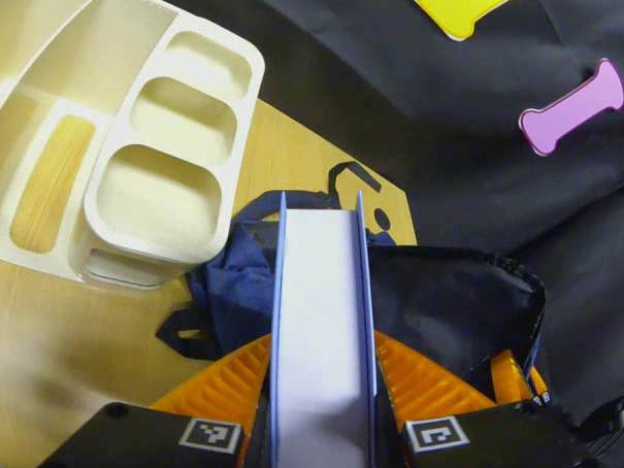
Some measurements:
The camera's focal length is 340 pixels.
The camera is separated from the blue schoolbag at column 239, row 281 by 13.9 inches.
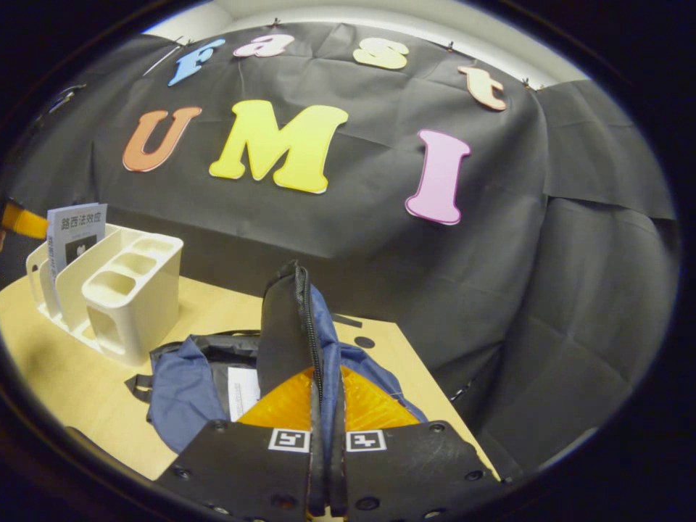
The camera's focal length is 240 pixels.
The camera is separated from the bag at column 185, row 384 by 9.3 inches.
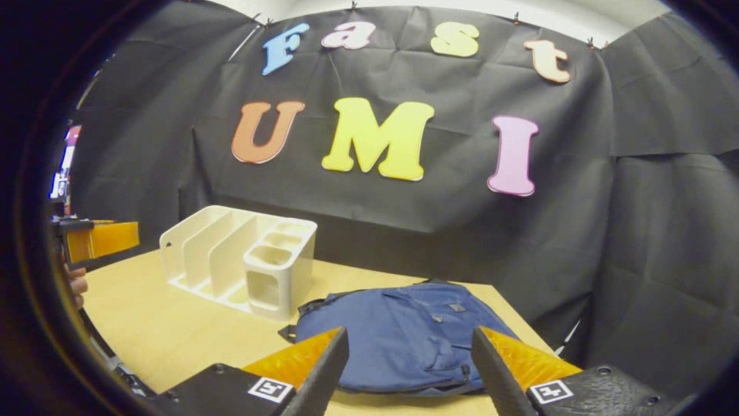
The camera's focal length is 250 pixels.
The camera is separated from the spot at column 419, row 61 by 31.5 inches.
